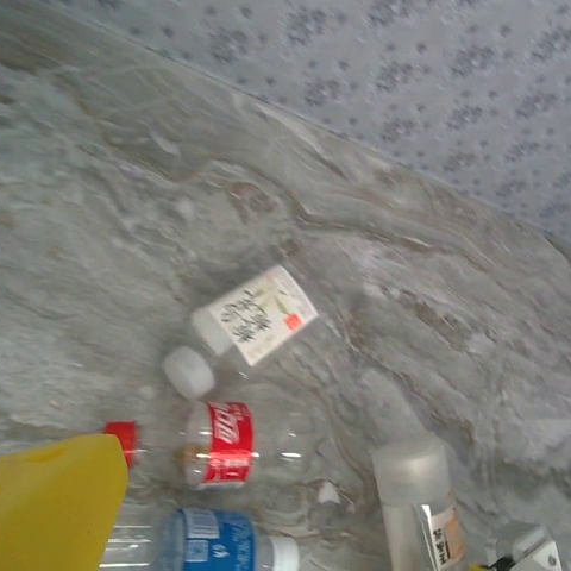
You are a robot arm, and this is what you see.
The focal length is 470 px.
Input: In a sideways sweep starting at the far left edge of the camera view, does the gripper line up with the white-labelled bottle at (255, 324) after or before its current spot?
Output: before
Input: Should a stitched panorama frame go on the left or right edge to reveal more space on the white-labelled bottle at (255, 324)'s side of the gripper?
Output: left
